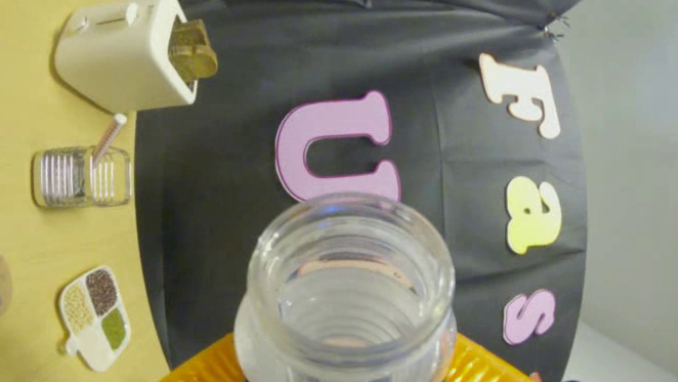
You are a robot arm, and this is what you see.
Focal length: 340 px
Input: How far away from the viewer does the surface at (622, 102) sit? (in cm) Format: JSON
Output: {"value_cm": 86.1}
Input: Quick one: depth of the surface at (570, 61)? (in cm) Format: JSON
Output: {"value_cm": 103.6}
Input: For this image, determine the depth of the surface at (169, 65). (in cm) Format: JSON
Output: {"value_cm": 37.5}
Input: nearer the camera? the surface at (580, 349) or the surface at (97, 182)
Format: JSON
Output: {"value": "surface at (97, 182)"}
Input: How far is the surface at (169, 65) away from the surface at (580, 349)? (in cm) Format: JSON
Output: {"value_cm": 179.3}
Input: I want to know how far the surface at (478, 131) is from the camera. (in cm) Format: JSON
Output: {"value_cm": 89.2}
